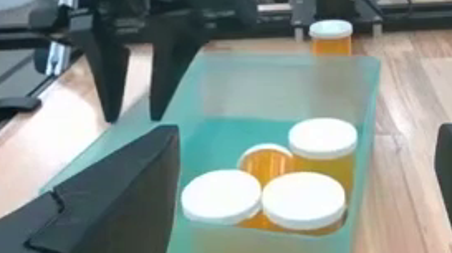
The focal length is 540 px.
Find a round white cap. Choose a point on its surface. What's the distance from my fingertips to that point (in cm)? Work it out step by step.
Where the fingertips would meet: pixel (310, 143), depth ≈ 10.9 cm
Round white cap: pixel (325, 134), depth ≈ 35.1 cm
Ahead = object depth - fingertip depth = 35.1 - 10.9 = 24.2 cm
Right of the fingertips ≈ 3.3 cm
Down from the fingertips ≈ 3.6 cm
Total distance = sqrt(ahead^2 + right^2 + down^2) = sqrt(24.2^2 + 3.3^2 + 3.6^2) = 24.7 cm
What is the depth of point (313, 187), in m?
0.295
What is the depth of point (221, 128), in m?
0.521
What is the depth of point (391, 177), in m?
0.419
